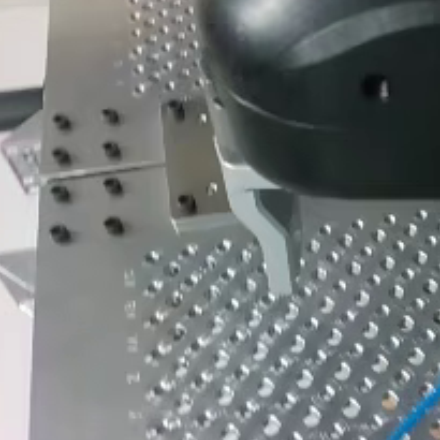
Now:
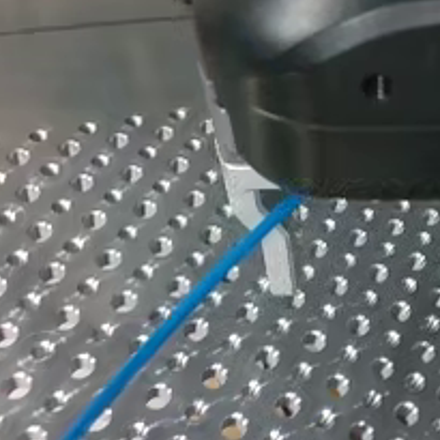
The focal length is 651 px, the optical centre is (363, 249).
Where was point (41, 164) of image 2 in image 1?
[327, 251]
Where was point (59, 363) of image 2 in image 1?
[335, 403]
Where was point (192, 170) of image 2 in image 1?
[429, 262]
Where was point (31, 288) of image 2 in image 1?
[319, 346]
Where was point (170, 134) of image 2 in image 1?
[415, 230]
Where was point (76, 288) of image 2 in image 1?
[347, 349]
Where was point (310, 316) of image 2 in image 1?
out of view
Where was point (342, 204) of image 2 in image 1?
out of view
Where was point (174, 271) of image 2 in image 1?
[413, 343]
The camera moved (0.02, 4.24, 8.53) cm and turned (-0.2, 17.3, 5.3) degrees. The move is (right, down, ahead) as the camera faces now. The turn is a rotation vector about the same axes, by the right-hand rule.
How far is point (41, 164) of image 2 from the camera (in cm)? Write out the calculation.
In image 1: (327, 251)
Lens distortion: small
With the camera's turn undone = (327, 251) rotated by (0.2, -17.3, -5.3) degrees = (121, 262)
Parallax in y = 262 - 164 = 98 px
Pixels from centre = 262 - 249 = 13 px
Depth = (focal length × move down - pixels from centre × move ahead) / parallax = (651 × 4.24 - 13 × 8.53) / 98 = (2760.24 - 110.89) / 98 = 2649.35 / 98 = 27.0 cm
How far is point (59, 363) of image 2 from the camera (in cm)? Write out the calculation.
In image 1: (335, 403)
Lens distortion: small
With the camera's turn undone = (335, 403) rotated by (0.2, -17.3, -5.3) degrees = (145, 421)
Parallax in x = 145 - 59 = 86 px
Pixels from centre = 145 - 363 = -218 px
Depth = (focal length × move right - pixels from centre × move ahead) / parallax = (651 × 0.02 - (-218) × 8.53) / 86 = (13.02 - (-1859.54)) / 86 = 1872.56 / 86 = 21.8 cm
